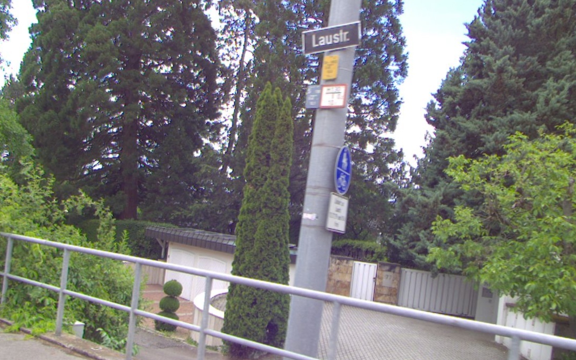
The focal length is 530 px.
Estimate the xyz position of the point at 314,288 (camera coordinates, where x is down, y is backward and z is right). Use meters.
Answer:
(0.91, -4.55, 0.23)

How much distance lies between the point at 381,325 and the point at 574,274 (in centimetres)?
716

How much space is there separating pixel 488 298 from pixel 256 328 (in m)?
11.1

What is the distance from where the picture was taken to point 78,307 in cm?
711

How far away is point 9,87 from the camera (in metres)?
55.5

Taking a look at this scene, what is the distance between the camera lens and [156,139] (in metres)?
33.8

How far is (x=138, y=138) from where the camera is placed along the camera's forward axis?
3559 centimetres

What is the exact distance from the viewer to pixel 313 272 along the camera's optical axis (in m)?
4.55

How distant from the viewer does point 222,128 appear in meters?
30.3

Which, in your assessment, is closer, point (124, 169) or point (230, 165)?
point (230, 165)

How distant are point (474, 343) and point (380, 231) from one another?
1313 cm

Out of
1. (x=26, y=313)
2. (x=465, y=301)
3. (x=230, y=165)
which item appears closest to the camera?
(x=26, y=313)

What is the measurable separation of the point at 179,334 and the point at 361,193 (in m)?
15.3

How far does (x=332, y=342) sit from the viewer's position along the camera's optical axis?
42.6 ft

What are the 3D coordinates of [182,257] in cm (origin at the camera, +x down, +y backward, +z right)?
(347, -2438, -494)

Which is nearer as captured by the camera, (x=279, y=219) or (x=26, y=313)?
(x=26, y=313)

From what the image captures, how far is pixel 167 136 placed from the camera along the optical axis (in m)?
33.1

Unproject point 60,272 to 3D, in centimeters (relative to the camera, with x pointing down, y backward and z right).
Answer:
(119, -695, -306)

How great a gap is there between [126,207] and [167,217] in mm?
5808

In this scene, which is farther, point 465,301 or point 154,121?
point 154,121

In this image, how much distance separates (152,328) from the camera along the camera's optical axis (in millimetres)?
16090

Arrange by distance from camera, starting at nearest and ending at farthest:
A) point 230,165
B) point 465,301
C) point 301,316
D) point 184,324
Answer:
point 301,316
point 184,324
point 465,301
point 230,165

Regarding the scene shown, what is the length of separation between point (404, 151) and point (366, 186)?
8.05 ft
